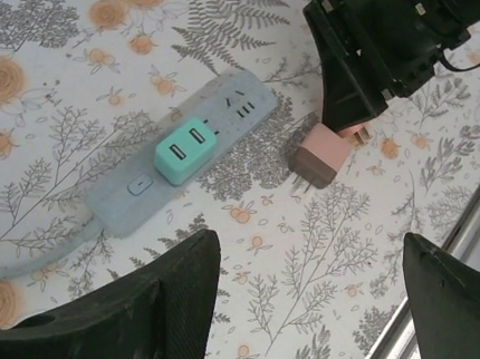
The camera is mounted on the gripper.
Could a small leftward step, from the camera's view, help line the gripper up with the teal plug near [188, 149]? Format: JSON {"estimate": "yes"}
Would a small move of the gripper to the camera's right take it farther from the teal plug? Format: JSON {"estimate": "yes"}
